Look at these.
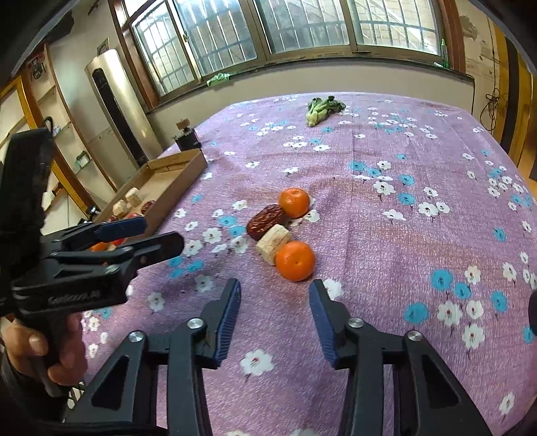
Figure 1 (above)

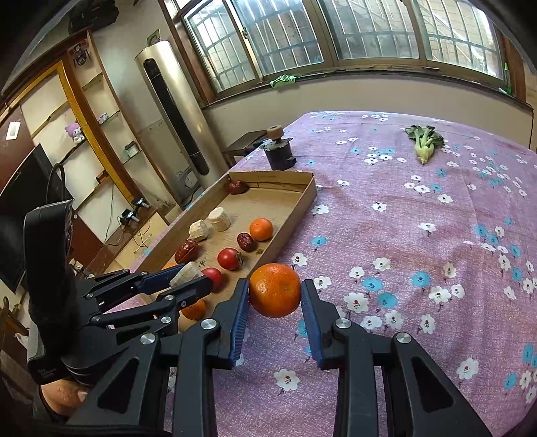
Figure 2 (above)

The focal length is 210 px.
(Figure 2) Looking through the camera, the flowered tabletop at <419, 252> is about 20.0 centimetres away.
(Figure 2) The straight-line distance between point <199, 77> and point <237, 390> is 228.4 centimetres.
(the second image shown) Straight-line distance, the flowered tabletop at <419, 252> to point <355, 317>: 10.9 centimetres.
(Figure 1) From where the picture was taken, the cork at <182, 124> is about 42.0 centimetres away.
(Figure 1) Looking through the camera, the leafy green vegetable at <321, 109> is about 40.1 centimetres away.
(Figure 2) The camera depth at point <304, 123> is 60.9 centimetres.
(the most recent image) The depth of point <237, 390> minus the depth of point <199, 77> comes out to -136.2 centimetres.
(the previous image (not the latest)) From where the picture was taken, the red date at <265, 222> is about 20.9 centimetres away.
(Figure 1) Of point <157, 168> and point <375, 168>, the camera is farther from point <157, 168>.
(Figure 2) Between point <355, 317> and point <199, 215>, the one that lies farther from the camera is point <199, 215>.
